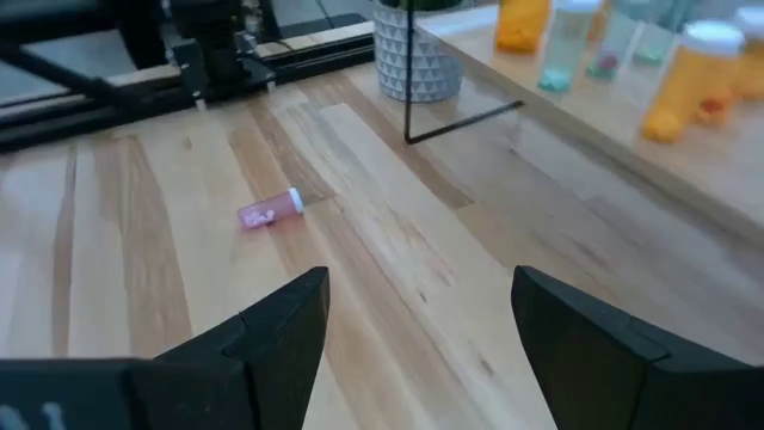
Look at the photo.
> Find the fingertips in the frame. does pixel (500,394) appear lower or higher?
In the frame, pixel (500,394) appears lower than the fingertips.
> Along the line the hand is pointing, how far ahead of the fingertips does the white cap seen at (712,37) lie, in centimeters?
Around 12.1 centimetres forward.
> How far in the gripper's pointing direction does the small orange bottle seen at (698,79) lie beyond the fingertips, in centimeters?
Approx. 12.4 centimetres.
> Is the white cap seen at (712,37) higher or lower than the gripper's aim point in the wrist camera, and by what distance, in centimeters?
You need 7.2 centimetres up.
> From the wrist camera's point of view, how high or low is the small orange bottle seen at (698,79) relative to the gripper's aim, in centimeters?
Go 5.2 centimetres up.
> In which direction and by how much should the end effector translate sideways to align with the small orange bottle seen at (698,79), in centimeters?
Maybe 15.7 centimetres right.
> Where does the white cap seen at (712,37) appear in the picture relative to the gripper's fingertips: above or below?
The white cap seen at (712,37) appears above the gripper's fingertips in the picture.
